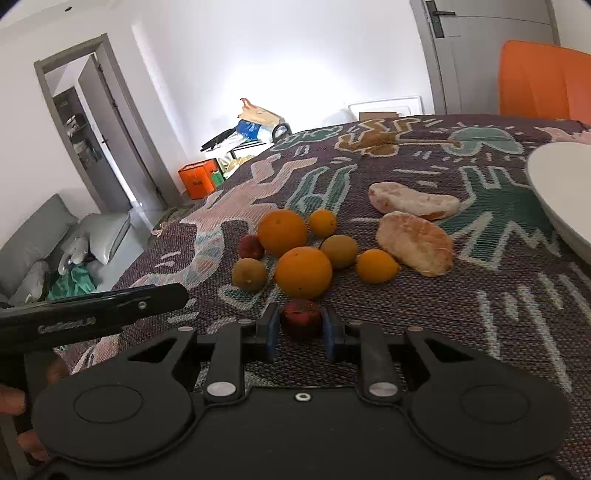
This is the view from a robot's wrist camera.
camera to the dark red fruit @ (301,318) distance pls
Reply in plain English. Answer: 15.8 cm from the camera.
camera to the spot at pixel (302,41) distance pls
Reply in plain English. Answer: 138.9 cm from the camera.
camera to the spot at pixel (139,420) distance pls
Reply in plain English. Answer: 4.0 cm from the camera.
